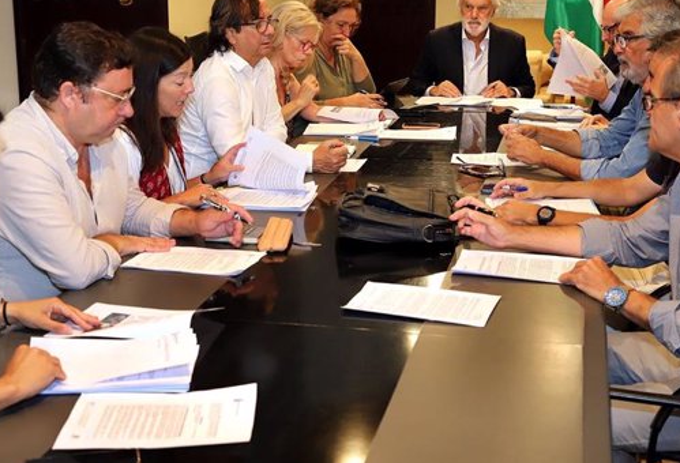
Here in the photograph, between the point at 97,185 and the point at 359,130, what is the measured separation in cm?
193

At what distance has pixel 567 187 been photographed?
3.28 metres

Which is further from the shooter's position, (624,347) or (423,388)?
(624,347)

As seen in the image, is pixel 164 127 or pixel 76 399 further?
pixel 164 127

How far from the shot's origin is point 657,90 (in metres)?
2.36

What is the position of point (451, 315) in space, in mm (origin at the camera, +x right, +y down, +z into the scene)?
(235, 177, 2101)

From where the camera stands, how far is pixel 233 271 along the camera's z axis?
237 centimetres

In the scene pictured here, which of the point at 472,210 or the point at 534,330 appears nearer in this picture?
the point at 534,330

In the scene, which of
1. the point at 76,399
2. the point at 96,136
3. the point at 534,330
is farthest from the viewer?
the point at 96,136

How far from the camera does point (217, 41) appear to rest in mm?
3866

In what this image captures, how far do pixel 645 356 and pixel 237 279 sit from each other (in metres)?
1.05

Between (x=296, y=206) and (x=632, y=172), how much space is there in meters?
1.33

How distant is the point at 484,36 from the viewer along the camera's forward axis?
592cm

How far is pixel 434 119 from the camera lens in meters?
4.86

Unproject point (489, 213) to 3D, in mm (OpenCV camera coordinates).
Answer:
(430, -53, 2856)

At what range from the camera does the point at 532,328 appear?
6.75ft

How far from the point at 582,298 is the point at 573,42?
2868 millimetres

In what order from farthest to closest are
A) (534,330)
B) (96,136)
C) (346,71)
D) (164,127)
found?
(346,71), (164,127), (96,136), (534,330)

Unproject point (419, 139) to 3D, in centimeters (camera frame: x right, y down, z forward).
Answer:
(34, -40, 428)

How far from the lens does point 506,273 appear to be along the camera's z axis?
240 centimetres

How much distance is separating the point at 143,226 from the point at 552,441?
1609 mm

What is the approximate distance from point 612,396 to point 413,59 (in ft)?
25.9

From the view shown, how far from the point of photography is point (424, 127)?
4.54 metres
